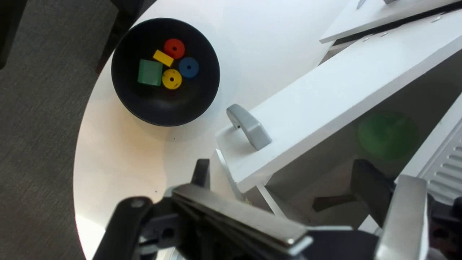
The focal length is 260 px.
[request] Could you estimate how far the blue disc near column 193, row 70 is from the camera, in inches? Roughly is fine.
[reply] about 19 inches
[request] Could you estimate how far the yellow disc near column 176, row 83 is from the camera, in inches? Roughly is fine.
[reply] about 19 inches
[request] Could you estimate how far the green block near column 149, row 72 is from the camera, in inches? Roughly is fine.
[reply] about 18 inches
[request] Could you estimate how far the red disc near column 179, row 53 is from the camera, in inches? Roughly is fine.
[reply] about 18 inches
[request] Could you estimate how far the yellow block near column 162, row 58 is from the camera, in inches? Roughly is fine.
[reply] about 18 inches
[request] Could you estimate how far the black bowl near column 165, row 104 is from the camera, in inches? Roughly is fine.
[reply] about 19 inches
